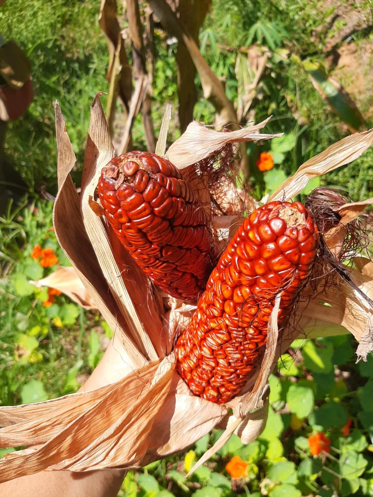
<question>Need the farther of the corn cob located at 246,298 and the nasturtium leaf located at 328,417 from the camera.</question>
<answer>the nasturtium leaf</answer>
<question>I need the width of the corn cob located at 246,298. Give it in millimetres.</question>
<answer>approx. 61 mm</answer>
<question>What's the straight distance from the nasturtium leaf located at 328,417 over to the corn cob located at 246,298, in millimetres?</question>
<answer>approx. 300 mm</answer>
